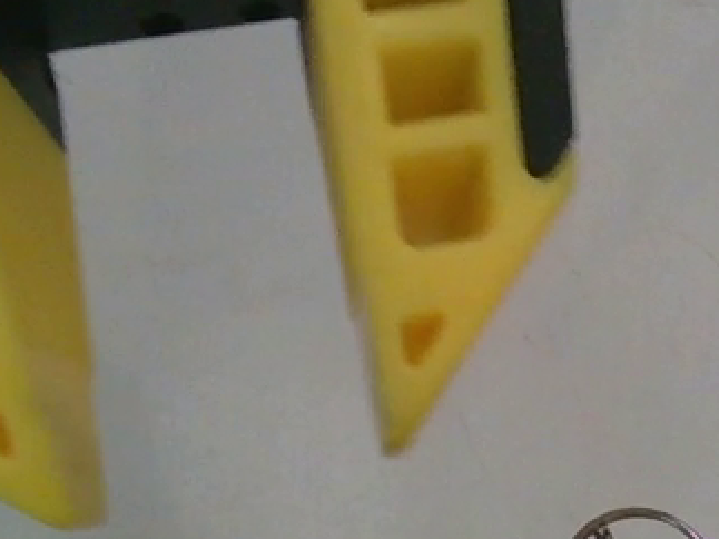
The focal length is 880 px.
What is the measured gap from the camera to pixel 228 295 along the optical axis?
1.026 feet

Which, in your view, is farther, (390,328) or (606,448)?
(606,448)

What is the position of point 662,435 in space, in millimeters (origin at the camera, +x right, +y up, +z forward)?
(113, -62, 313)

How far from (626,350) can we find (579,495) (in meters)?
0.069

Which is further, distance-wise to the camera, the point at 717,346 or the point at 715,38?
the point at 715,38

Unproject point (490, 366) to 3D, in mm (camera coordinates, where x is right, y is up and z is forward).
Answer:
(48, -36, 317)

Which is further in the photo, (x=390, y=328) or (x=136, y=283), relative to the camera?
(x=136, y=283)

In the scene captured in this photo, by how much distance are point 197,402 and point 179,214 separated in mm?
77

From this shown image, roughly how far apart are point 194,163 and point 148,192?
0.023m

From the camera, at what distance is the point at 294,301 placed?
31.6 cm

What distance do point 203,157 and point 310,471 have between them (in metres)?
0.135

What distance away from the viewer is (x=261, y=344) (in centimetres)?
30.3

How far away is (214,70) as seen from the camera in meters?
0.378

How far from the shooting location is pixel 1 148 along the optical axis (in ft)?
0.346

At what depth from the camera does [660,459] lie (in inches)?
12.06

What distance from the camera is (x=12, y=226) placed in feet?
0.334

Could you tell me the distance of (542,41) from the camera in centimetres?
9.4

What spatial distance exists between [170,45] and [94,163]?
0.238 feet

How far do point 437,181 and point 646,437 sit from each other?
0.245 m

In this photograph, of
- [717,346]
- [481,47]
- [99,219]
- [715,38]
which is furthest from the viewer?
[715,38]

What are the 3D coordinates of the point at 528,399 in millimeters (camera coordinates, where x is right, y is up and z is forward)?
(61, -47, 311)

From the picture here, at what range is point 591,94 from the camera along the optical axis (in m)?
0.423

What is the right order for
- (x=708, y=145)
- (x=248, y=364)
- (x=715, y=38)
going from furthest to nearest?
1. (x=715, y=38)
2. (x=708, y=145)
3. (x=248, y=364)
